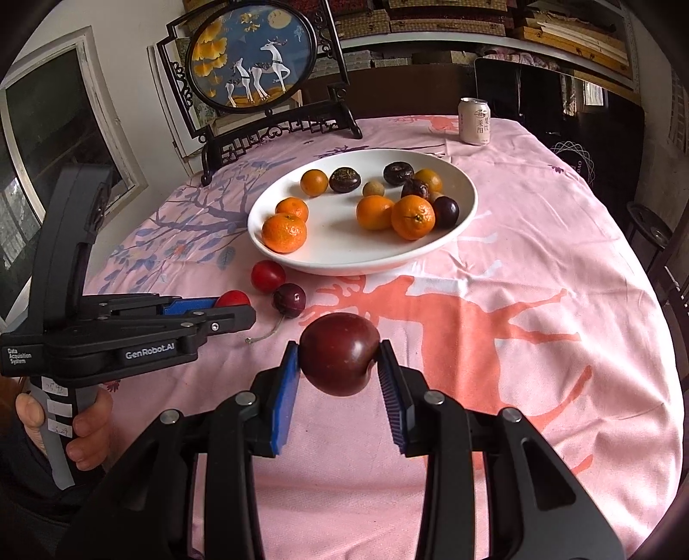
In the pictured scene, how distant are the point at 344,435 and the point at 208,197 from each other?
501 mm

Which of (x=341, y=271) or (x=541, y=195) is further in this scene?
(x=541, y=195)

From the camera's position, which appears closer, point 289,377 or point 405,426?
point 405,426

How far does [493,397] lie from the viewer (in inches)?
5.38

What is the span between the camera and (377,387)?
0.164 meters

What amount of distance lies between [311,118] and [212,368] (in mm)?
587

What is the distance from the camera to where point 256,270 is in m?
0.233

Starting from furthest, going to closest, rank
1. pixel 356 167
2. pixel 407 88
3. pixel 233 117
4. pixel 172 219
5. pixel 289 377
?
pixel 233 117
pixel 407 88
pixel 172 219
pixel 356 167
pixel 289 377

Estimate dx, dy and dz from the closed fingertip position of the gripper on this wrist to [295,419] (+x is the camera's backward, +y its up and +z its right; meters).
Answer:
(-0.029, -0.055, -0.032)

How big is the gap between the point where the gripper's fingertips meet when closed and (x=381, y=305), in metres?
0.088

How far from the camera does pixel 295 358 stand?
0.367 feet

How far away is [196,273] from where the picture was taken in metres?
0.293

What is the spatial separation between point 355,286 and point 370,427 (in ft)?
0.396

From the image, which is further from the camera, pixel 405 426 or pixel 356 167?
pixel 356 167

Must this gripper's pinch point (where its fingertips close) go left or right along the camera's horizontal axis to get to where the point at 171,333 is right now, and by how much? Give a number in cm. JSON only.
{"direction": "left", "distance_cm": 7.8}

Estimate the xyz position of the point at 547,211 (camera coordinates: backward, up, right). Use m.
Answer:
(-0.240, 0.085, 0.250)

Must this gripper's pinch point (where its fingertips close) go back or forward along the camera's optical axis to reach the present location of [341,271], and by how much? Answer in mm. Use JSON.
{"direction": "forward", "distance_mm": 71}

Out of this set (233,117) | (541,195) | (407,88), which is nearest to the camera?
(541,195)

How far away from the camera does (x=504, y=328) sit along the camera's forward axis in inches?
6.57

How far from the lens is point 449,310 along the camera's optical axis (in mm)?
191

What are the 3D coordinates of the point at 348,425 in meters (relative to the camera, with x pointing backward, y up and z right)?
(-0.149, -0.091, 0.005)

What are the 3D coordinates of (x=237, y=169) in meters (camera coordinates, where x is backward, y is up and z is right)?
(-0.539, 0.256, -0.237)

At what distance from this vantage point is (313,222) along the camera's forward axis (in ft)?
0.990

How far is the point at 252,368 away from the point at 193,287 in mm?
144

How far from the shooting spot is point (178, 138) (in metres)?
1.175

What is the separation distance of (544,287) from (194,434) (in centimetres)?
25.2

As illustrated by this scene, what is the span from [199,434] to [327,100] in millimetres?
663
